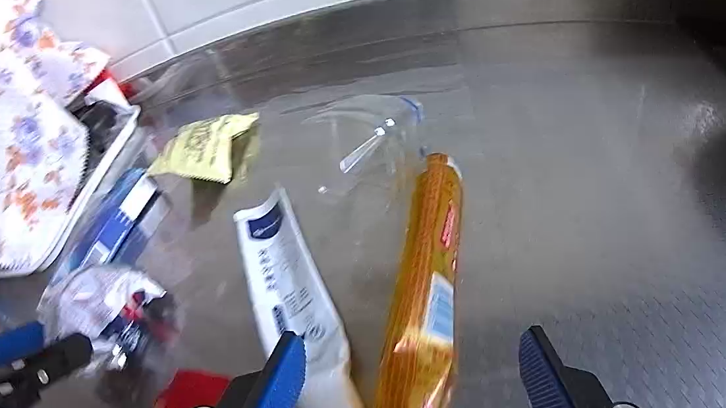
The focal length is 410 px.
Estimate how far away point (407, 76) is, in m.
0.347
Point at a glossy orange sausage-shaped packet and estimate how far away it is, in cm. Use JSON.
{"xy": [422, 320], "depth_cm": 16.7}
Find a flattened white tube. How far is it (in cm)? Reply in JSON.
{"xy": [297, 293], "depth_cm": 20.8}
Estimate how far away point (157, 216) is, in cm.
29.3
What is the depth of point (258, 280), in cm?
21.9
